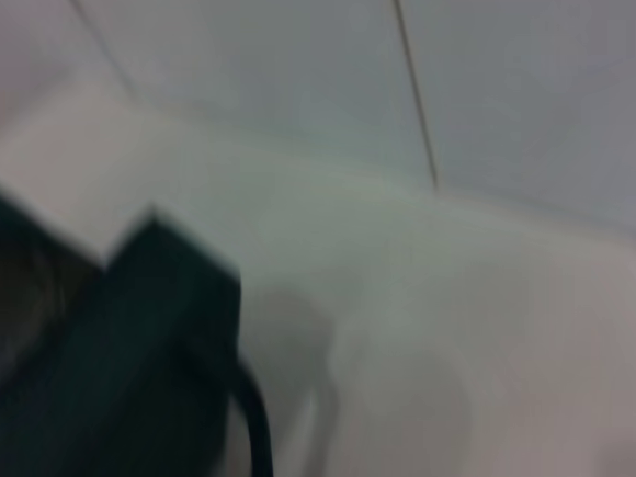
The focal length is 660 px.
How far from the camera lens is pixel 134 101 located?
682 millimetres

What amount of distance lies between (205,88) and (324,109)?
0.131 m

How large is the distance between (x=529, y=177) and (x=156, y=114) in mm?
384

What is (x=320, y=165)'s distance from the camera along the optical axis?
56.1 cm

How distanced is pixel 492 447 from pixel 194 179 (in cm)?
35.6

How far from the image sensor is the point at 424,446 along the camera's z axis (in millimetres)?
376

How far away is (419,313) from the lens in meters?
0.437

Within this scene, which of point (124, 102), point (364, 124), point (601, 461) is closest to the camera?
point (601, 461)

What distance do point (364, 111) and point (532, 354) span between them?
8.12 inches

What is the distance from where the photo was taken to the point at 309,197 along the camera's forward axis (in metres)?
0.541

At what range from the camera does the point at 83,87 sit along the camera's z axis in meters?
0.728

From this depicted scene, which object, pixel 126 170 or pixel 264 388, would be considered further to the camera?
pixel 126 170

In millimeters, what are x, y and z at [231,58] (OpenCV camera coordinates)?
(-67, -140, 522)

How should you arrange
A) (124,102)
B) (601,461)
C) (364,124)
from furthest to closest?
(124,102)
(364,124)
(601,461)

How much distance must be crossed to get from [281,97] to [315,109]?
3.2cm

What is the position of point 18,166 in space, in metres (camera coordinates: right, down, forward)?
(-0.309, -0.075, 0.693)

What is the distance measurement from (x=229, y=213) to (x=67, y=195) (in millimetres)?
179

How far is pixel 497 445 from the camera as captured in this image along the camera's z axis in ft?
1.196

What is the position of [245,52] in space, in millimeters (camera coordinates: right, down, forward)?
(-55, -141, 506)

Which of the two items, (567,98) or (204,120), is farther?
(204,120)

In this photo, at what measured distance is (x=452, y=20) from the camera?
0.377 meters

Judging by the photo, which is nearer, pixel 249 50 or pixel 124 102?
pixel 249 50

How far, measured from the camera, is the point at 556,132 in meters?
0.404
